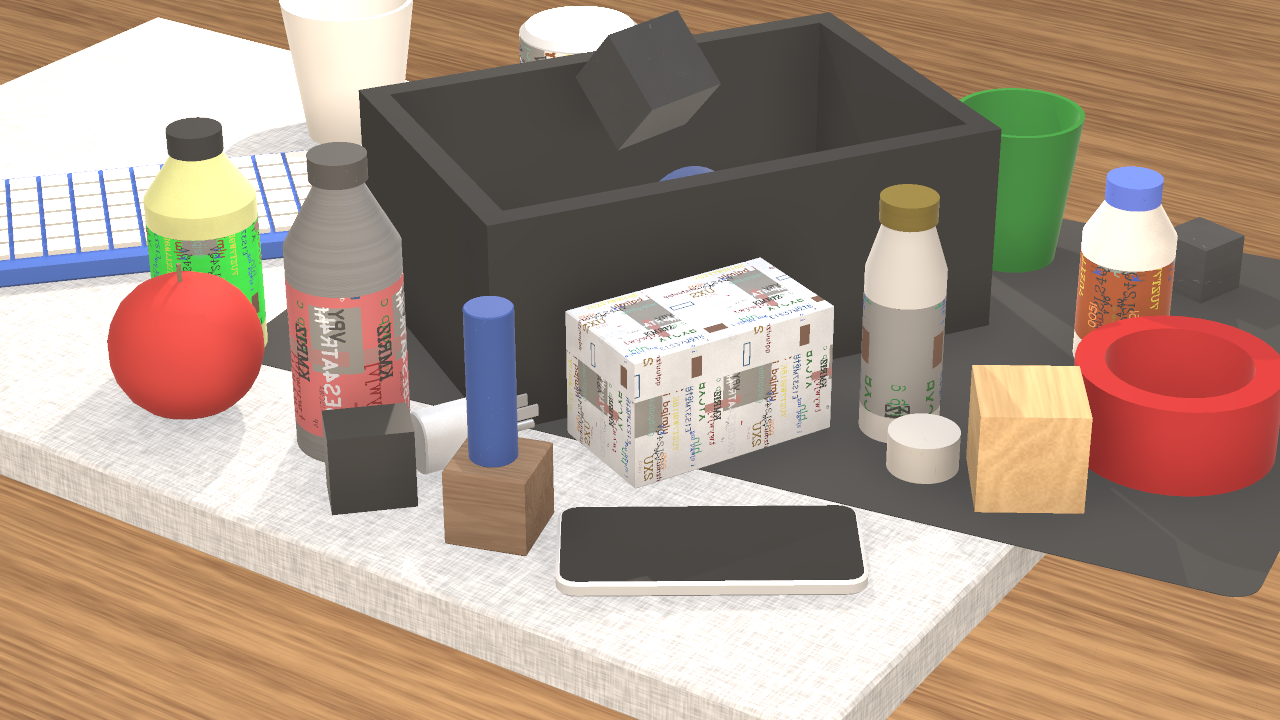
Given the phone at (710, 551) and the cup at (1030, 171), return the one closer to the camera.

The phone

Please compare the point at (1025, 28) and the bottle at (1126, 254) and say which is nearer to the camera.

The bottle at (1126, 254)

At what distance from the camera does the block at (370, 458) appear? Use m.

1.28 m

Give me the depth of the point at (1102, 398). Use m.

1.31 m

From where this photo was taken, how far away is the point at (470, 494)? Use m.

1.25 m

Camera distance of the point at (492, 585)? Use m.

1.24 m

From the camera, how far is the point at (1203, 431)? Use m.

1.29 m

